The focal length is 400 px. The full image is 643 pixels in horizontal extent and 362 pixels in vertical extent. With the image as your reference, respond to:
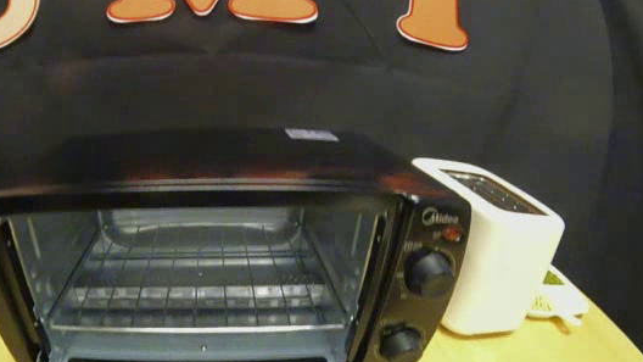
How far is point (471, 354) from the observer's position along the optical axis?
359 mm

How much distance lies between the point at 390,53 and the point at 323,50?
12.2 cm

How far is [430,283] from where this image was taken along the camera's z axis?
9.55 inches

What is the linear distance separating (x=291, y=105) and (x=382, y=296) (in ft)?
1.58

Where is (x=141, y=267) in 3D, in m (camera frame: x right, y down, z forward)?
(-0.169, 0.091, 0.341)

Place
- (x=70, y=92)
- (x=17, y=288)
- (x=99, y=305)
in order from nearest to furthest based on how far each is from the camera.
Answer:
(x=17, y=288) < (x=99, y=305) < (x=70, y=92)

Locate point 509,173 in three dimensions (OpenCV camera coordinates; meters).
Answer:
(0.417, -0.044, 0.814)

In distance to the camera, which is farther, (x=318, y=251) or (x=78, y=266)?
(x=318, y=251)

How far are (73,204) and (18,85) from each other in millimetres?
564

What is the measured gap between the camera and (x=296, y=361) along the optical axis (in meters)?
0.27

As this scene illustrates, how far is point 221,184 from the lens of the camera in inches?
8.54

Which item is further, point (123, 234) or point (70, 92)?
point (70, 92)

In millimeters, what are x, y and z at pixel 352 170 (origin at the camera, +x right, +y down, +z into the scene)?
(21, -9, 272)

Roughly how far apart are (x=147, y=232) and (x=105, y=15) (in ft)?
1.47

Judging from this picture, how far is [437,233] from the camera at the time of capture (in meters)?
0.24

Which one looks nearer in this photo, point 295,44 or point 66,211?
point 66,211

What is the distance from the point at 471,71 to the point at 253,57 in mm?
415

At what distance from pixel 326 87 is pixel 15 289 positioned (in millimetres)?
586

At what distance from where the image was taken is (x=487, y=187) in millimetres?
452

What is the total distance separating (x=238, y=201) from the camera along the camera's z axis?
8.49 inches

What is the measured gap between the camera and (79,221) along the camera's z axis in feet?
1.00

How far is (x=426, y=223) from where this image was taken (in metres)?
0.24

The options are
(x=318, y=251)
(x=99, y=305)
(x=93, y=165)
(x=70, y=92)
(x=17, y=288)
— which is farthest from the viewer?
(x=70, y=92)
